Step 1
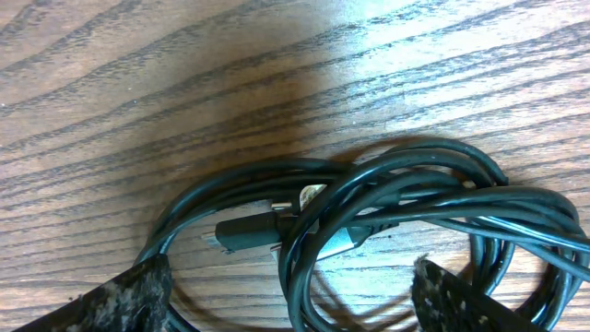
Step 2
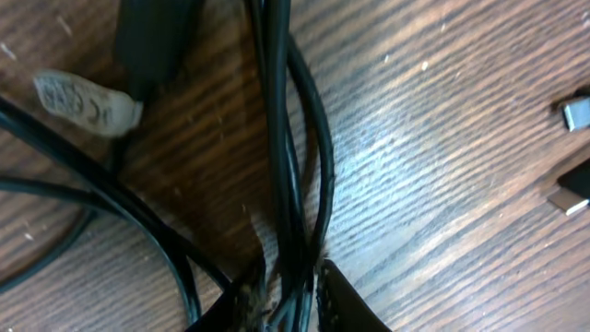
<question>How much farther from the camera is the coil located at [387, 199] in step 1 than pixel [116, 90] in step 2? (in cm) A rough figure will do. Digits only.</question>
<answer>3</answer>
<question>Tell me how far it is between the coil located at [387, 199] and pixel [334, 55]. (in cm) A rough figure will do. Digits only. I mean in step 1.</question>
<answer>5</answer>
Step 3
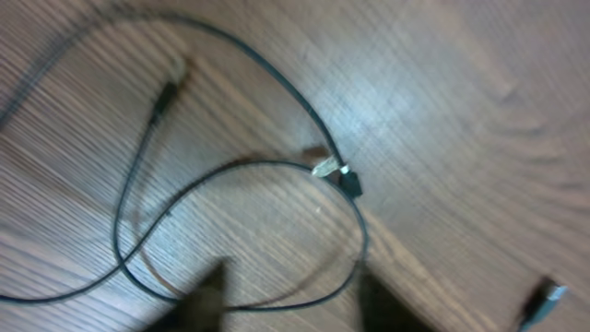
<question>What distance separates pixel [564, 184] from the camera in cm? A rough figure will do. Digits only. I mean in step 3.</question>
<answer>21</answer>
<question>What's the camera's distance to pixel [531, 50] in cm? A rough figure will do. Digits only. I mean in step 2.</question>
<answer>8</answer>
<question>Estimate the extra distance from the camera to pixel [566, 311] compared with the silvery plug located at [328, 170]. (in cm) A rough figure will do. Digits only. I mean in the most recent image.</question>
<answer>7</answer>
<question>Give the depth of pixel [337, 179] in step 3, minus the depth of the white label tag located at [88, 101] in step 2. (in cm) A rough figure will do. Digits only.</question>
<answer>13</answer>
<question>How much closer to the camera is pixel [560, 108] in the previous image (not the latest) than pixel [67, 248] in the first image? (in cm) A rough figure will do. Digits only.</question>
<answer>4</answer>
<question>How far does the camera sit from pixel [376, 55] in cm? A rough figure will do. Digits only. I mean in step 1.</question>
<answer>10</answer>
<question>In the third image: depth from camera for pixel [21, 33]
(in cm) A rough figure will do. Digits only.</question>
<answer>15</answer>
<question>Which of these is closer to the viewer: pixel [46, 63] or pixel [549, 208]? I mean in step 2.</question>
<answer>pixel [46, 63]</answer>
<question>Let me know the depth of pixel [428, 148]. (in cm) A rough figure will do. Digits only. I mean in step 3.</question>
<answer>19</answer>
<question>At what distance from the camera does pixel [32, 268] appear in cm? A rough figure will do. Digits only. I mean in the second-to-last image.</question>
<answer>8</answer>
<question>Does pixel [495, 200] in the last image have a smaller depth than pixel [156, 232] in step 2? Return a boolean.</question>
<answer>false</answer>
